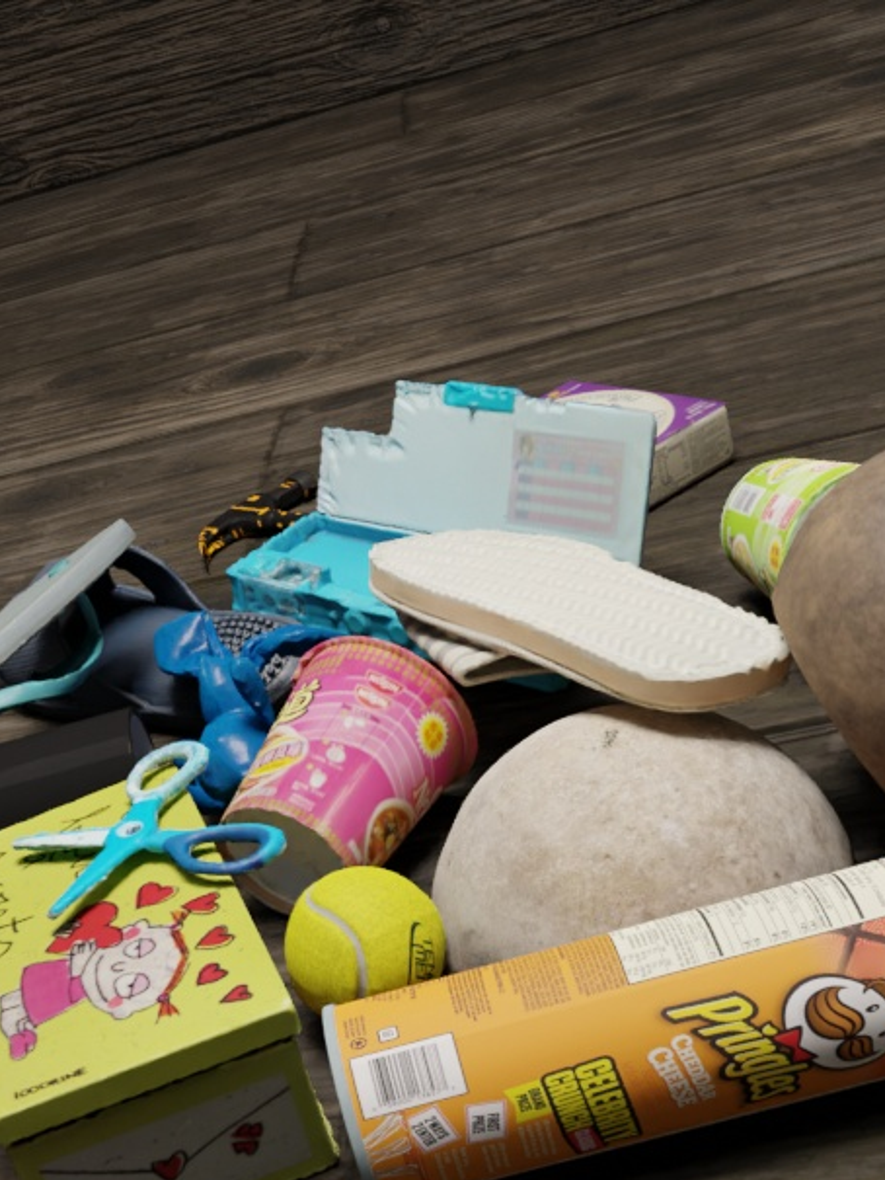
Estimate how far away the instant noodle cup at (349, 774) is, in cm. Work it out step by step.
Edges: (415, 654), (280, 914)
True size across the view ≈ 13.6 cm
Apparent size = sqrt((415 - 280)^2 + (914 - 654)^2) = 293 px
Focal length ≈ 1790 px
Distance from the camera = focal length * true size / apparent size = 1790 * 13.6 / 293 = 83.1 cm
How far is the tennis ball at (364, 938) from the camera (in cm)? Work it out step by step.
Edges: (284, 940), (446, 940)
True size across the view ≈ 6.6 cm
Apparent size = 446 - 284 = 162 px
Distance from the camera = focal length * true size / apparent size = 1790 * 6.6 / 162 = 72.9 cm
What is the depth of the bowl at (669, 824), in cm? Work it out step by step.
Edges: (432, 893), (821, 789)
True size across the view ≈ 16.7 cm
Apparent size = sqrt((821 - 432)^2 + (893 - 789)^2) = 403 px
Distance from the camera = focal length * true size / apparent size = 1790 * 16.7 / 403 = 74.2 cm
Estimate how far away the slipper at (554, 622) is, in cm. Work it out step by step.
Edges: (389, 540), (777, 686)
True size across the view ≈ 19.3 cm
Apparent size = sqrt((777 - 389)^2 + (686 - 540)^2) = 415 px
Distance from the camera = focal length * true size / apparent size = 1790 * 19.3 / 415 = 83.2 cm
